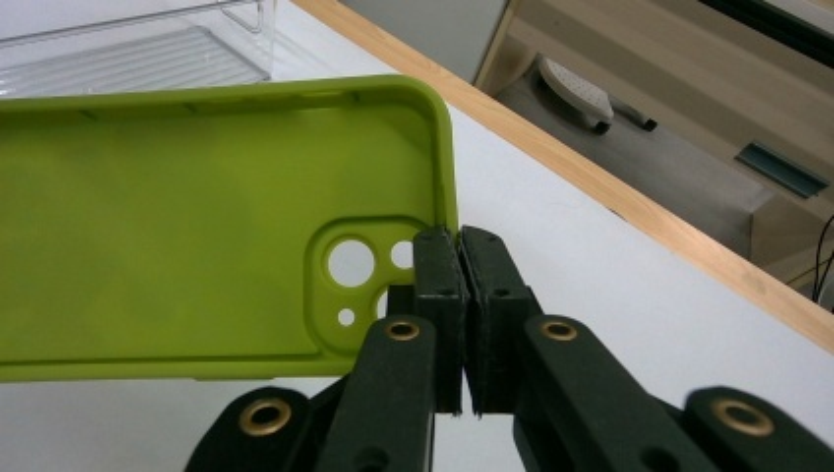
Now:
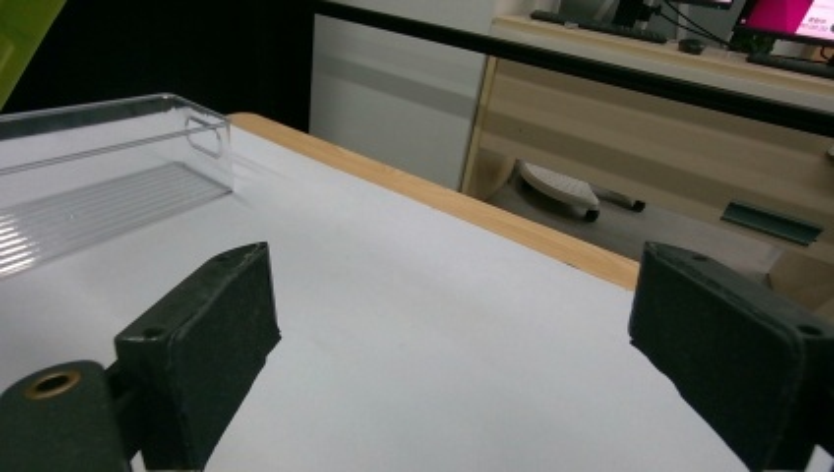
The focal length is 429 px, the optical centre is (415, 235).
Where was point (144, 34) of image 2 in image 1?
out of view
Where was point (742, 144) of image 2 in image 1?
[787, 83]
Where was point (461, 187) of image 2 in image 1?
[477, 79]
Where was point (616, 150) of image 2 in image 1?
[653, 65]
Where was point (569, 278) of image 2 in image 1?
[620, 233]
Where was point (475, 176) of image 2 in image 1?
[494, 66]
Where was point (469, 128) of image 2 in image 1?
[500, 10]
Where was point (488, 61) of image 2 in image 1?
out of view
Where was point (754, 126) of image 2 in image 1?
[809, 65]
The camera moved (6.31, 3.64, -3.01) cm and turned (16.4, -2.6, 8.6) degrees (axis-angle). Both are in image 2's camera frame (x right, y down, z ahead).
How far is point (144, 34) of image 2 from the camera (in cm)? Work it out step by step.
Match in image 1: out of view, so can't triangulate
Estimated depth ≈ 112.4 cm
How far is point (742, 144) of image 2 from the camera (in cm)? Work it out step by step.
Match in image 1: (787, 83)
Lens distortion: small
With the camera's turn undone = (787, 83) rotated by (-16.4, 2.6, -8.6) degrees = (775, 156)
Disparity in x = 775 - 742 = 33 px
Pixels from centre = 775 - 415 = 360 px
Depth = (focal length * move right - pixels from centre * move ahead) / disparity = (429 * 6.31 - 360 * (-3.01)) / 33 = (2706.99 - (-1083.6)) / 33 = 3790.59 / 33 = 114.9 cm
